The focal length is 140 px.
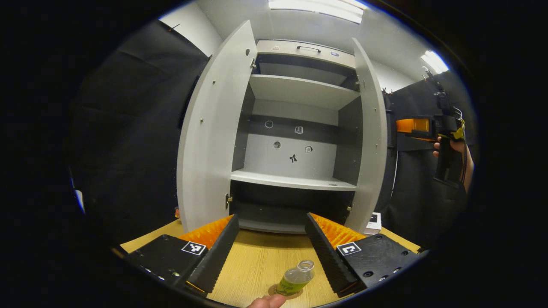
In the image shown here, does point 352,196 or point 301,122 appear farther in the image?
point 301,122

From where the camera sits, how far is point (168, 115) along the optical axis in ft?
2.173

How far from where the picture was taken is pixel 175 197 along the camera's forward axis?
0.739m

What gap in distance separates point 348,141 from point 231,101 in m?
0.505

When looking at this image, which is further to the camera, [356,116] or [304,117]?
[304,117]

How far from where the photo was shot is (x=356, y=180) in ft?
1.402

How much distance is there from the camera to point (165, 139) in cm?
66.9

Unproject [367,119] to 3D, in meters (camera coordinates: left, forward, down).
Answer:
(-0.331, 0.383, -0.147)

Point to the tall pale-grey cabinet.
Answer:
(295,128)

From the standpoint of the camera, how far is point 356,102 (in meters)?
0.464

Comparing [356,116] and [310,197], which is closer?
[356,116]

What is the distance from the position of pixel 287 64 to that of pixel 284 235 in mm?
934

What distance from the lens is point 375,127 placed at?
339 mm

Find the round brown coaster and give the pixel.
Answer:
(274, 291)

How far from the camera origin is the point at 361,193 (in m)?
0.369

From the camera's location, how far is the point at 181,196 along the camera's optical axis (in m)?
0.167

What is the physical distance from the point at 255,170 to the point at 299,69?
0.637 meters

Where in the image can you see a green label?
(292, 287)

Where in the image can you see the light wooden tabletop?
(256,261)

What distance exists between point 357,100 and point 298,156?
424mm

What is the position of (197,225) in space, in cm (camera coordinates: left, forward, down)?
(14.8, 20.2, 15.1)
